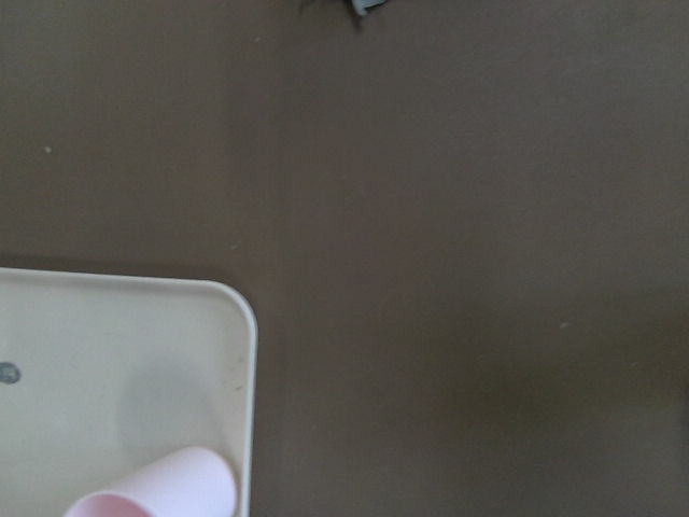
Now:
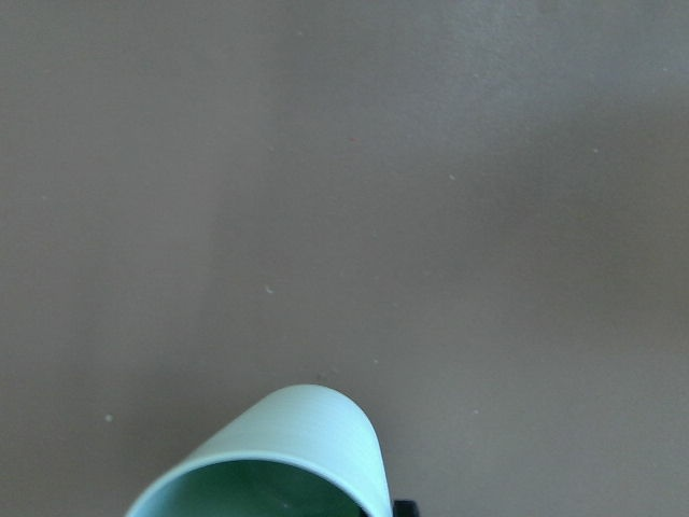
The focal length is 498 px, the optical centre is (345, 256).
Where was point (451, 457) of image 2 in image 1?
out of view
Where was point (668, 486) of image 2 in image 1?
out of view
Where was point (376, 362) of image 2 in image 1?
out of view
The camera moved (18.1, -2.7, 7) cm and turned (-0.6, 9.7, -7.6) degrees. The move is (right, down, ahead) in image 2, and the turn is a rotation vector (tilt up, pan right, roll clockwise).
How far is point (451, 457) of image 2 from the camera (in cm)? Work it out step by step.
In image 1: out of view, so can't triangulate
Estimated depth ≈ 21.5 cm
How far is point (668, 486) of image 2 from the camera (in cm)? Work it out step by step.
In image 1: out of view, so can't triangulate
Estimated depth ≈ 21.0 cm
